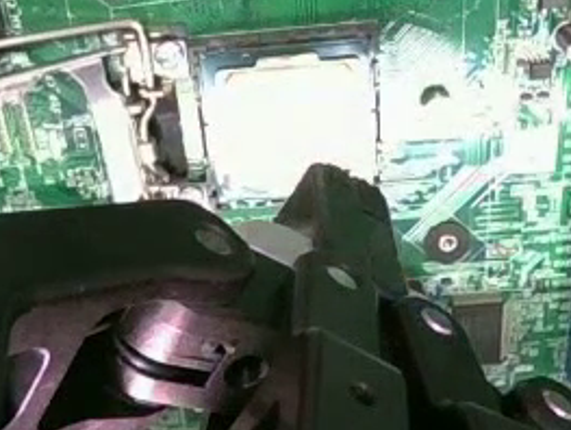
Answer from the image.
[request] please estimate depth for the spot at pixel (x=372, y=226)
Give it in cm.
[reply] 15 centimetres
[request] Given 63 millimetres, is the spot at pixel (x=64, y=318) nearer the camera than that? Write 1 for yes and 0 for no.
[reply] 0
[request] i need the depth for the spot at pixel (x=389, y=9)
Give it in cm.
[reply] 20 centimetres
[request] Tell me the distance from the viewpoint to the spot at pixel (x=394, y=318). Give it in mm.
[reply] 124 millimetres
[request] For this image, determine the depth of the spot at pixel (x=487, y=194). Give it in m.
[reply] 0.22 metres
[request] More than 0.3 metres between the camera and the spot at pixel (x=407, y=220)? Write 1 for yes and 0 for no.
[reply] 0
